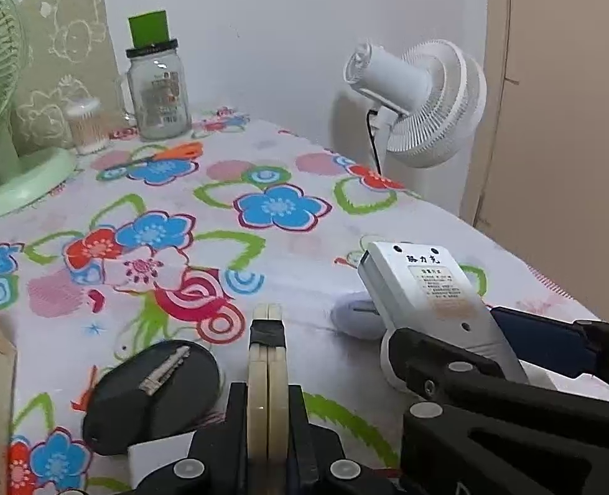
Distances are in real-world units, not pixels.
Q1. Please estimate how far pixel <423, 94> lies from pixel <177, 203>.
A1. 55.5 centimeters

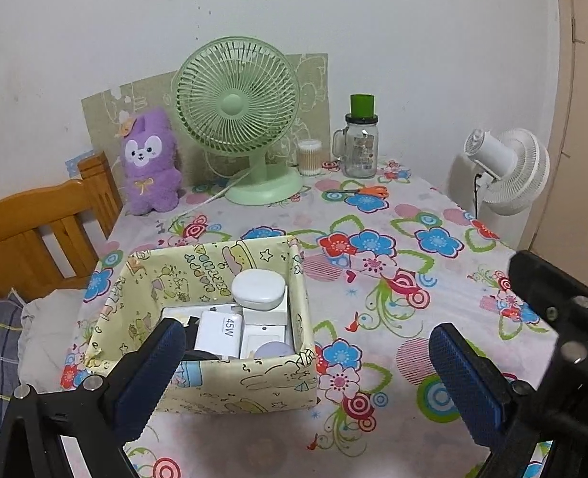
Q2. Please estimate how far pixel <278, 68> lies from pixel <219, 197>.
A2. 30.6 centimeters

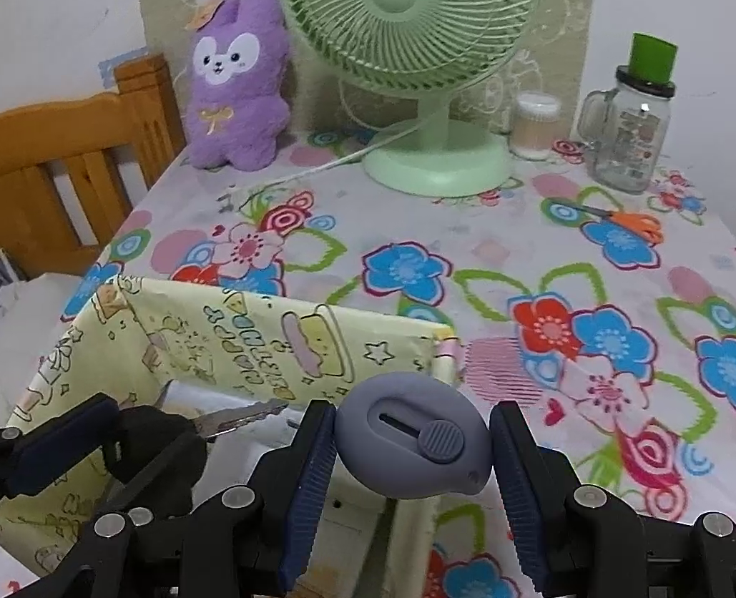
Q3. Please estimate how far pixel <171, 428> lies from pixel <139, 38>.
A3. 58.4 centimeters

